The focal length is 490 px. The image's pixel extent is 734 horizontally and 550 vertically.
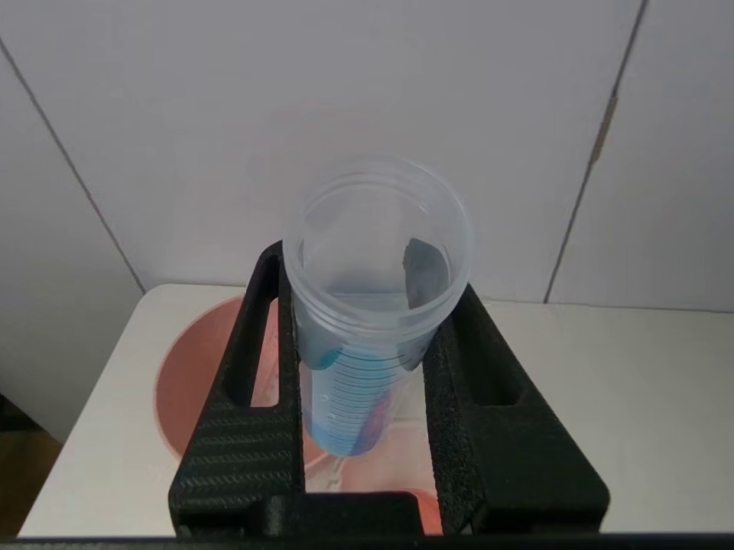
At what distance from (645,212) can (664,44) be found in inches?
4.95

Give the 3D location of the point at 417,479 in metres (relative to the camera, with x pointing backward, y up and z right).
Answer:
(-0.348, -0.142, 0.034)

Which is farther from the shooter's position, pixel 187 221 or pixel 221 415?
pixel 187 221

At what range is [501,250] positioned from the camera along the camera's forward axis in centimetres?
41.9

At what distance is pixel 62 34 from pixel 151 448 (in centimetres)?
31.6

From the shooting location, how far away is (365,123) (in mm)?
337

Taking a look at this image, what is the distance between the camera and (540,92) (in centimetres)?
31.3

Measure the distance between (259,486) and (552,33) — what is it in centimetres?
29.9

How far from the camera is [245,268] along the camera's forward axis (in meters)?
0.466

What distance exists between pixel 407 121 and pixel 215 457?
0.982ft

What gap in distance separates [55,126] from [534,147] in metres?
0.352

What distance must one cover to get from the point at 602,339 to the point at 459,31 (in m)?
0.285

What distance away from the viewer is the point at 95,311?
551 millimetres

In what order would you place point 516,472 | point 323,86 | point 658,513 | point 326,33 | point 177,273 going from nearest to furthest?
1. point 516,472
2. point 326,33
3. point 323,86
4. point 658,513
5. point 177,273

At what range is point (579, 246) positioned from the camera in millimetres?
407

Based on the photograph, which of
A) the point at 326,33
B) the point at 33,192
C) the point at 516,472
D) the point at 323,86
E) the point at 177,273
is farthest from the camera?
the point at 177,273

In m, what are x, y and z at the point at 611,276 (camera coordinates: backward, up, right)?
(-0.430, -0.001, 0.200)

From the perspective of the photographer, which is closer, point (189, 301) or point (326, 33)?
point (326, 33)

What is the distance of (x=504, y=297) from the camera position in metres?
0.463

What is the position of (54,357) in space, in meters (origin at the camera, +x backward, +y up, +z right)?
(-0.652, -0.117, -0.442)

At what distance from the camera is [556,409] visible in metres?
0.401

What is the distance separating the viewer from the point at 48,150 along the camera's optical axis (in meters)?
0.373

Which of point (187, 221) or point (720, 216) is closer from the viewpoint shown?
point (720, 216)
